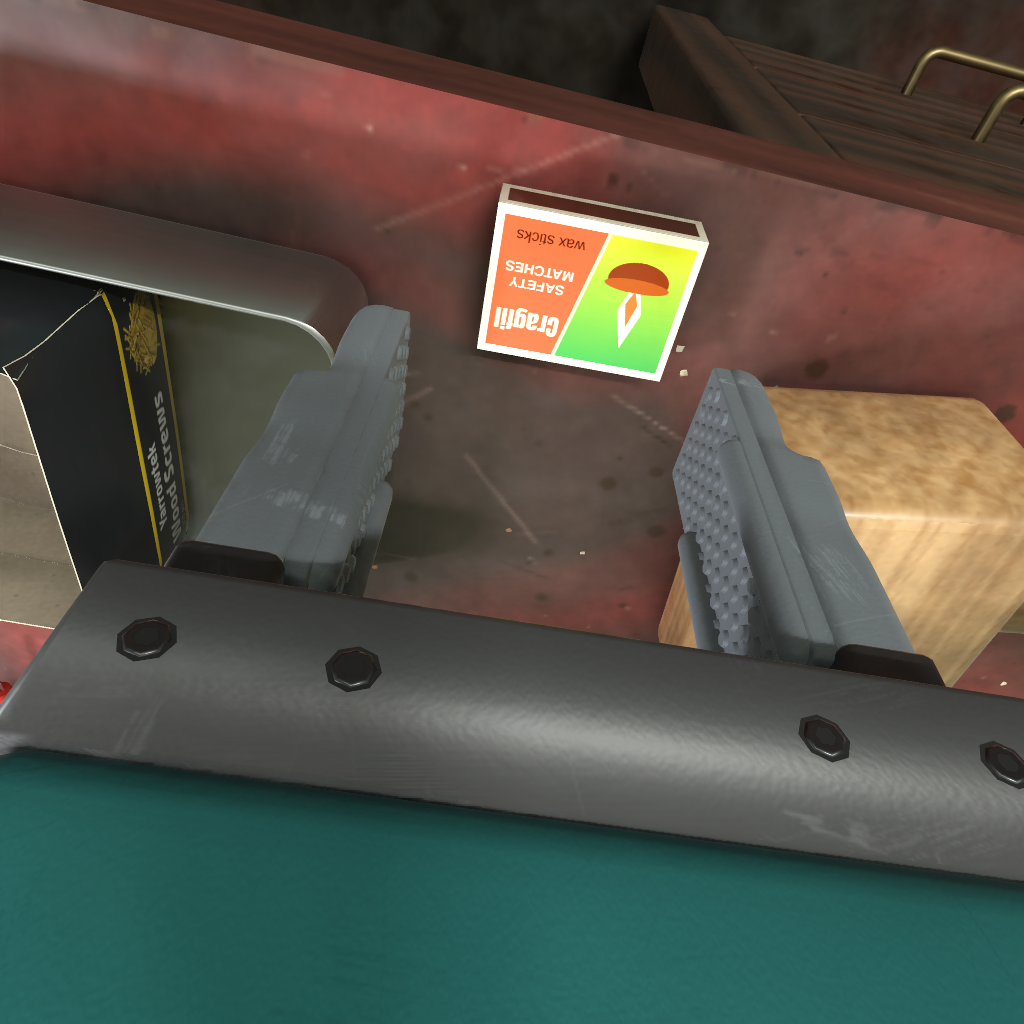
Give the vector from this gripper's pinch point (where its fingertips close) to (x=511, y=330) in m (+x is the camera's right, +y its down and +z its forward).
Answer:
(-0.008, -0.023, 0.035)

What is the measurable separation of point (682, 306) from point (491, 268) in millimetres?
49

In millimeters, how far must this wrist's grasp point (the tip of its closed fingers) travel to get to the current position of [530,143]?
66

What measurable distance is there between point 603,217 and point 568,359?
3.7cm

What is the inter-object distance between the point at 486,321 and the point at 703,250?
2.23 inches

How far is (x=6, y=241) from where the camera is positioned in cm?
15.8

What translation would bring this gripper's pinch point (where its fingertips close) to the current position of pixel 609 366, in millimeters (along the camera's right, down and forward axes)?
(18, -15, 41)

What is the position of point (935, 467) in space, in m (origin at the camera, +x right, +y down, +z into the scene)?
(0.106, -0.011, 0.176)

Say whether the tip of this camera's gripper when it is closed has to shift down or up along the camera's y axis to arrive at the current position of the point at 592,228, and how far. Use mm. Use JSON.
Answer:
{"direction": "up", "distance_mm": 43}

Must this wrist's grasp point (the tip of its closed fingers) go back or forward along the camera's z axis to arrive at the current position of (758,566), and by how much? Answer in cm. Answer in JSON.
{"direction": "back", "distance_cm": 5.0}

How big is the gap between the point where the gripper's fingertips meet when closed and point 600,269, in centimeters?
4.4

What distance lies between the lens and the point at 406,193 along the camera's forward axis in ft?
0.585

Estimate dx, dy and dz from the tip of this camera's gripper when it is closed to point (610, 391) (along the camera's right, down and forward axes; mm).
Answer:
(22, -12, 62)

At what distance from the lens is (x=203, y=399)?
223 millimetres

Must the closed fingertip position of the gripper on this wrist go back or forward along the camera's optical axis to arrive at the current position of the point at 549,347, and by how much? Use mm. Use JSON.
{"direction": "forward", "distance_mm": 38}

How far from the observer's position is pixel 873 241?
7.05 inches

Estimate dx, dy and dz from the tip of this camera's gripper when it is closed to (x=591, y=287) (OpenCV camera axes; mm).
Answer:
(12, -32, 26)

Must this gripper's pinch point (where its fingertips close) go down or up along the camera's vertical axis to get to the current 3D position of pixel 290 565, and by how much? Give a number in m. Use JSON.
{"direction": "down", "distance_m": 0.031}

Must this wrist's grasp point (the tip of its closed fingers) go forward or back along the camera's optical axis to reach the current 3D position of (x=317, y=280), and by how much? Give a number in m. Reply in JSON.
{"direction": "forward", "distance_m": 0.024}

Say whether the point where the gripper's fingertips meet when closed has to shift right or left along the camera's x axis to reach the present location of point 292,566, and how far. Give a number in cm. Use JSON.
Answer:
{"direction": "left", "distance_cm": 3.4}
